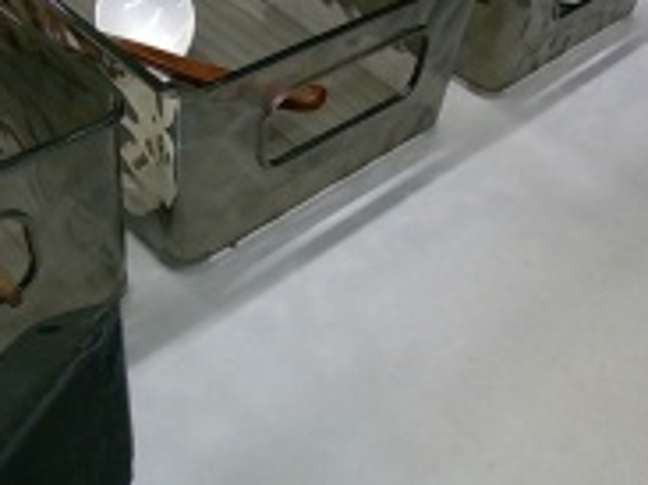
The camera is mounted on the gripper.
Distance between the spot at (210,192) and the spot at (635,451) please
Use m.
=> Somewhere around 0.163 metres.
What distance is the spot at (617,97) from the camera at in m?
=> 0.390 metres, roughly.
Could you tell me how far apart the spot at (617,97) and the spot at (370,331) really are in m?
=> It comes to 0.210 metres.
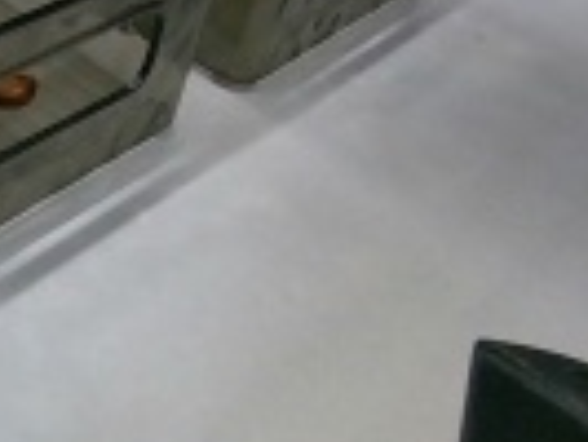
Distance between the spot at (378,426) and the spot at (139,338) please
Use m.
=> Somewhere around 0.072 metres.
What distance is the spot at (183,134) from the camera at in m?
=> 0.353 metres, roughly.
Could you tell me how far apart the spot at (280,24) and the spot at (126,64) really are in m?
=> It comes to 0.059 metres.
